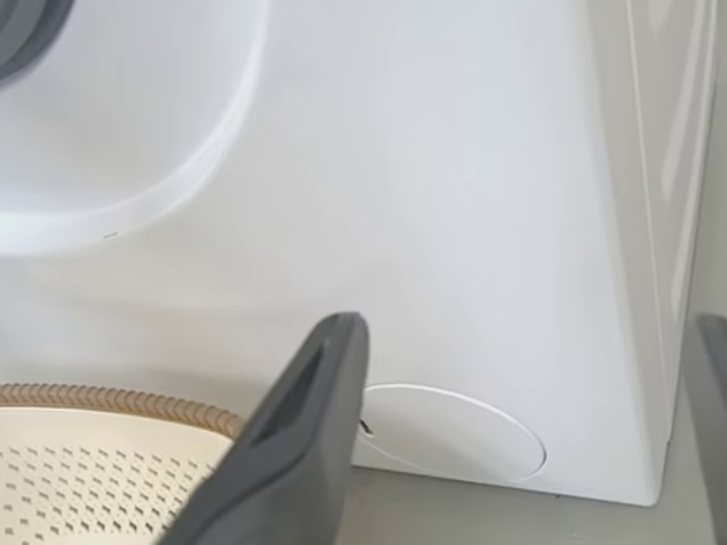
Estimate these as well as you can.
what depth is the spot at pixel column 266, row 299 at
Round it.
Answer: 34cm
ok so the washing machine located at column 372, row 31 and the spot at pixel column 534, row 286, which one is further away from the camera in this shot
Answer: the spot at pixel column 534, row 286
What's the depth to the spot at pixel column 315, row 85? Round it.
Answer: 23cm
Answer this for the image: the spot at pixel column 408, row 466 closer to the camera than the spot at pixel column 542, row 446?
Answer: no
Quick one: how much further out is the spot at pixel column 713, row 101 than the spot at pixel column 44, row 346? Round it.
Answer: 9cm
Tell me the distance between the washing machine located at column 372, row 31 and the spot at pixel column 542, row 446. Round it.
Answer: 23cm
